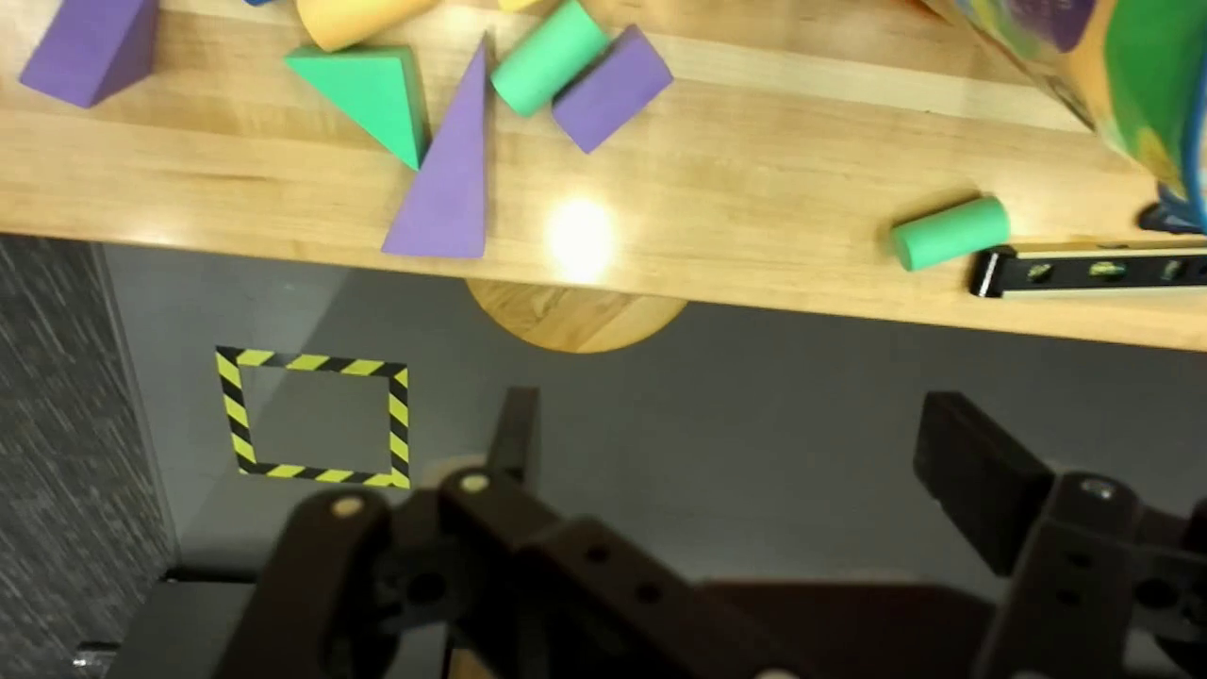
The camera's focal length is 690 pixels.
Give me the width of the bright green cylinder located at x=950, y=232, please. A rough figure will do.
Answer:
4 centimetres
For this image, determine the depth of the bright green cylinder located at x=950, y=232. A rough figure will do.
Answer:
51 centimetres
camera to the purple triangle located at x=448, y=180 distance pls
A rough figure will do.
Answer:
47 centimetres
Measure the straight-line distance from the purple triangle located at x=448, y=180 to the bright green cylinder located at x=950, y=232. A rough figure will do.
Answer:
37 centimetres
